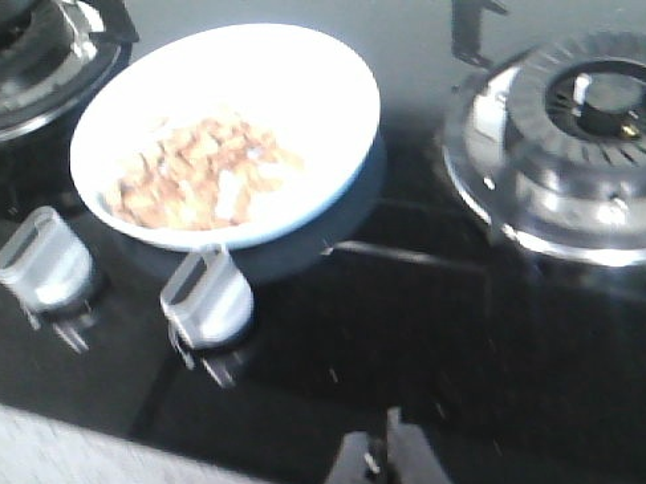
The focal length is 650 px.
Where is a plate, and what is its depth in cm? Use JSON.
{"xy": [289, 78], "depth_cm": 43.6}
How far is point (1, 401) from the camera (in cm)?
32.9
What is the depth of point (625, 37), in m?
0.378
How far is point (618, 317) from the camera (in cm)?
31.3
